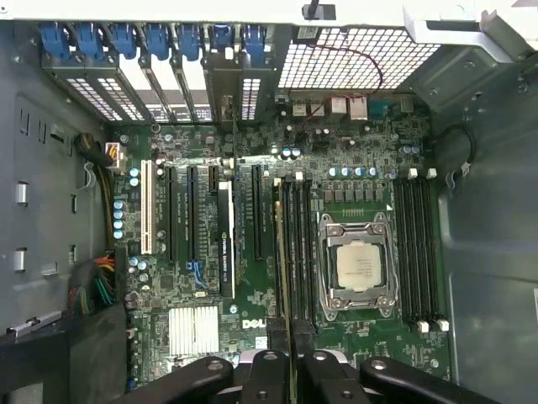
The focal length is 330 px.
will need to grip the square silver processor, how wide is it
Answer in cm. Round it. 5
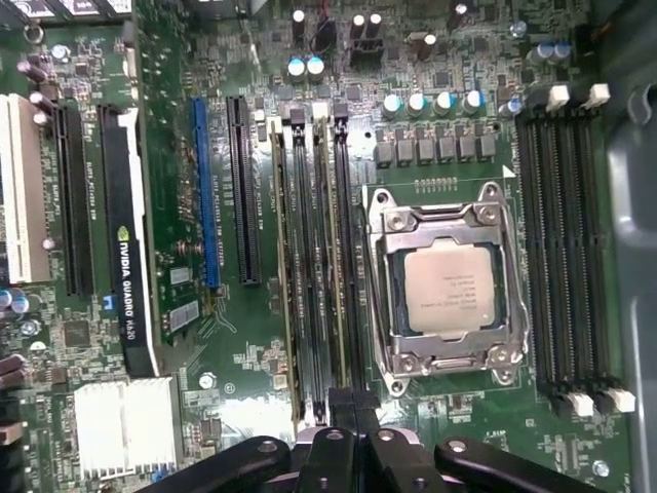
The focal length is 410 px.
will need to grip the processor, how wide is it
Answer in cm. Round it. 4
